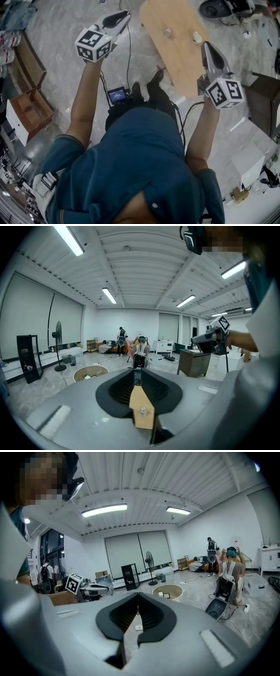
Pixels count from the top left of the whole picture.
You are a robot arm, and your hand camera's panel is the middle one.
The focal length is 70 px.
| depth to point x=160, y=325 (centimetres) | 423.5 |
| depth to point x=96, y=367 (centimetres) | 115.6 |
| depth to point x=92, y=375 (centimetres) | 105.2 |
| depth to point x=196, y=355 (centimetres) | 119.6 |
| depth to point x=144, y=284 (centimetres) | 201.9 |
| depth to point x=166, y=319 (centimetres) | 425.5 |
